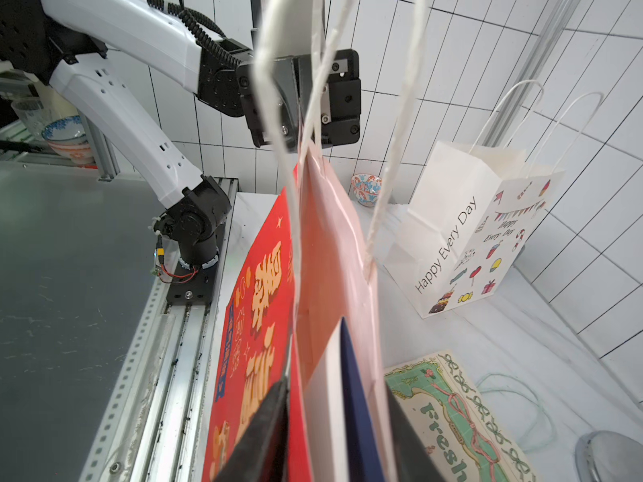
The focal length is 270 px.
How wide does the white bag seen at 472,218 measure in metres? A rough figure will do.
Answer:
around 0.23 meters
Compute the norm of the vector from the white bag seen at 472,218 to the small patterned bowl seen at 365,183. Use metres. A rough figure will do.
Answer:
around 0.40 meters
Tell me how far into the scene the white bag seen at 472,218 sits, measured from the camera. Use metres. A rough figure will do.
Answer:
around 0.40 meters
